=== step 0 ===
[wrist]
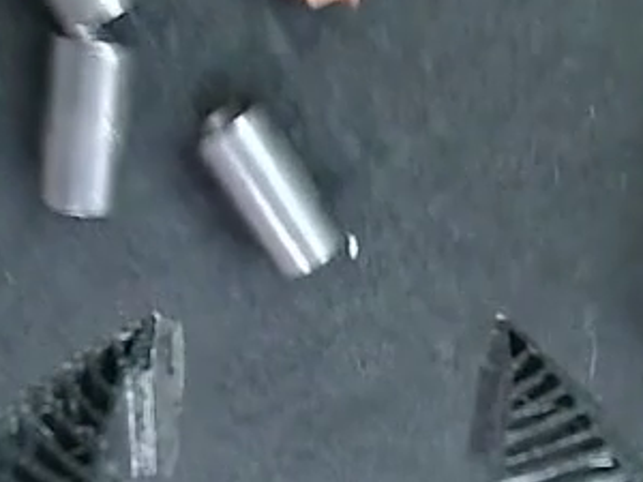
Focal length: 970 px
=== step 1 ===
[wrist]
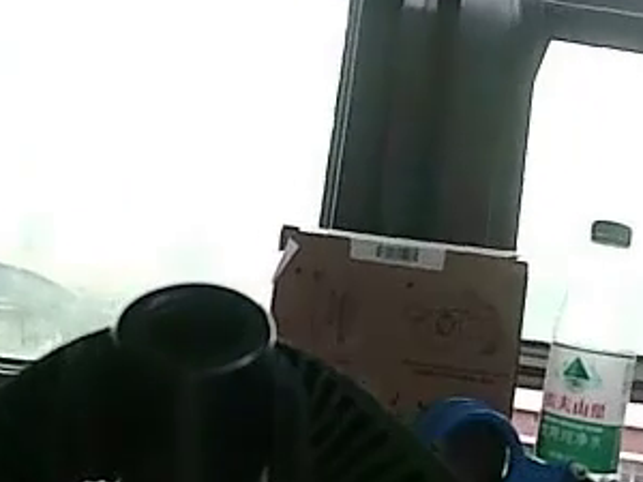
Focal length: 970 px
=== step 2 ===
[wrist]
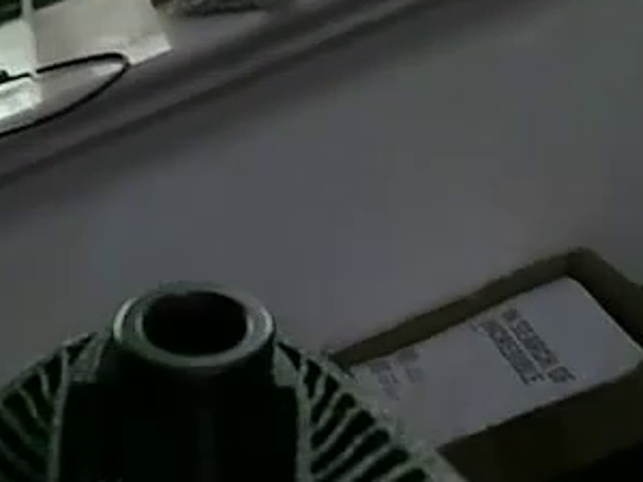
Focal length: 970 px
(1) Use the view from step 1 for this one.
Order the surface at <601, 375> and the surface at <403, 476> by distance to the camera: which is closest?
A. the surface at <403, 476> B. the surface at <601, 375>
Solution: A
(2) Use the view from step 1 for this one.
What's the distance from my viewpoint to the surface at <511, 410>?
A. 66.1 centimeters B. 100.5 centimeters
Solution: A
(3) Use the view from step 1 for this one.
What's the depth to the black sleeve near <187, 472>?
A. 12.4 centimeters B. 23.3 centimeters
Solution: A
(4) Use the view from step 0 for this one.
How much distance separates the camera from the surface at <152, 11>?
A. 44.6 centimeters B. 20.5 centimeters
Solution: B
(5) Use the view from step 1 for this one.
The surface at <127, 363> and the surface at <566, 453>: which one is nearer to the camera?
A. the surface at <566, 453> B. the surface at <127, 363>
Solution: B
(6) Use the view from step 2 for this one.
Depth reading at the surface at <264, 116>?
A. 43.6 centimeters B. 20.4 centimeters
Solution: A
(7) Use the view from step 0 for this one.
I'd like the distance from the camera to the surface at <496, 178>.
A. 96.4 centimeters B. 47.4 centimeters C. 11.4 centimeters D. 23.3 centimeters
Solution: D
